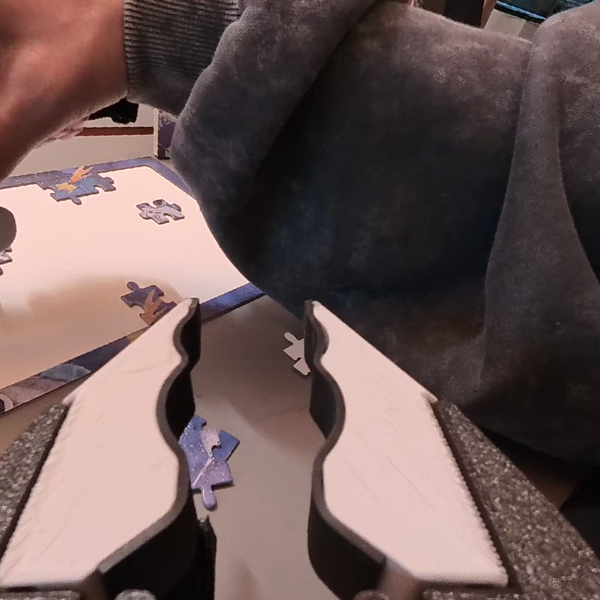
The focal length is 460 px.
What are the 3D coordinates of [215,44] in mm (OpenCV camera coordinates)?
(-38, -106, 208)

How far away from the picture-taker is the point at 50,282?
0.934 ft

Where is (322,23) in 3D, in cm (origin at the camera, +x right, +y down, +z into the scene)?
(0.6, -10.2, 18.9)

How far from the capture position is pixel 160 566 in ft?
0.21

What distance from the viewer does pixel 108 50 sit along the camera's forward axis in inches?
7.93

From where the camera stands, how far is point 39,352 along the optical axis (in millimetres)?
238

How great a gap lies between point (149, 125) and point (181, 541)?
54.4cm

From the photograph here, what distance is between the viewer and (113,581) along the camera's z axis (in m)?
0.06

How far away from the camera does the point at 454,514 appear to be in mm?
70

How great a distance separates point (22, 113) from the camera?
0.19 m

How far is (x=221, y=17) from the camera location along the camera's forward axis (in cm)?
20.3

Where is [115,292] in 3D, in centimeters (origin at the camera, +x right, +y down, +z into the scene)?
(-12.4, -0.2, 29.5)

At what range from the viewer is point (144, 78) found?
21.3cm
